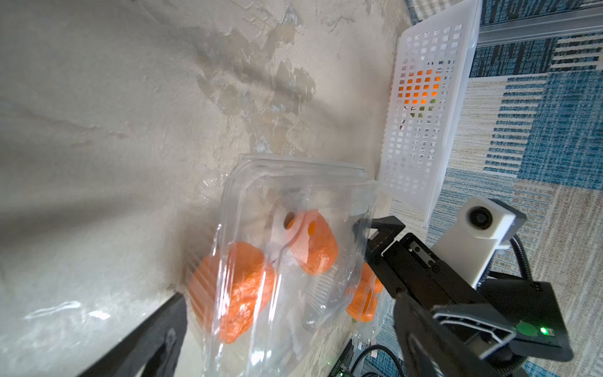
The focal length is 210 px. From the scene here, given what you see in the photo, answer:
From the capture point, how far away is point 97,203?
0.328 feet

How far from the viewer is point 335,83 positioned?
0.243m

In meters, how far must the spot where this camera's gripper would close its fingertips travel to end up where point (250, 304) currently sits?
0.054

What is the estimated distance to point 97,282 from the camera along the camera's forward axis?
0.348ft

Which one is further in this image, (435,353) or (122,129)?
(122,129)

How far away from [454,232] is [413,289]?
0.077 metres

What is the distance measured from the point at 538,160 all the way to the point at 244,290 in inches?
26.78

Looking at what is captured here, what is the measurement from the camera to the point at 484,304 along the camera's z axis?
0.622ft

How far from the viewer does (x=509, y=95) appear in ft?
1.603

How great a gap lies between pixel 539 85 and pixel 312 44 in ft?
1.927

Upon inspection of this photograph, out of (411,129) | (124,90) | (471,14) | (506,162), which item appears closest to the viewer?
(124,90)

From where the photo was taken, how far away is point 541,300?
7.67 inches

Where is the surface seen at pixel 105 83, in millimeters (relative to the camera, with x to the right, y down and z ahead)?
(-83, -42, 94)

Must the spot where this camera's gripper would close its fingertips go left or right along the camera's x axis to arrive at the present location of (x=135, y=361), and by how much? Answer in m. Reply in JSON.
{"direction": "left", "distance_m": 0.046}

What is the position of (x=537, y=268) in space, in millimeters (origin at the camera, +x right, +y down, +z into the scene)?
(563, 183, 483)

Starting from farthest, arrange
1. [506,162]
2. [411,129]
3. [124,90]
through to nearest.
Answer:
1. [506,162]
2. [411,129]
3. [124,90]

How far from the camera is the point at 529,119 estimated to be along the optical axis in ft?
1.550

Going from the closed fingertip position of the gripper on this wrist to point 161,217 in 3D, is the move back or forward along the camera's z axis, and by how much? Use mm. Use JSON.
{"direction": "forward", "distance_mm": 29}

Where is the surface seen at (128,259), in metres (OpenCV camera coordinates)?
(-0.089, 0.039, 0.115)

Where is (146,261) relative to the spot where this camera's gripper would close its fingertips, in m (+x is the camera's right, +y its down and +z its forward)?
(-0.084, -0.008, 0.027)

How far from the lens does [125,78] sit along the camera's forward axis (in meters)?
0.099

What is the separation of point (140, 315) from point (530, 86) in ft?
2.492

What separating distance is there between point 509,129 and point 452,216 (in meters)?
0.233

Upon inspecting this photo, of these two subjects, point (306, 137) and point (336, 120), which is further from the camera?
point (336, 120)

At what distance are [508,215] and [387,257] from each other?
0.424 ft

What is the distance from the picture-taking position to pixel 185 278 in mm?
144

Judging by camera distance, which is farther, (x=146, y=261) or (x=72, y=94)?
(x=146, y=261)
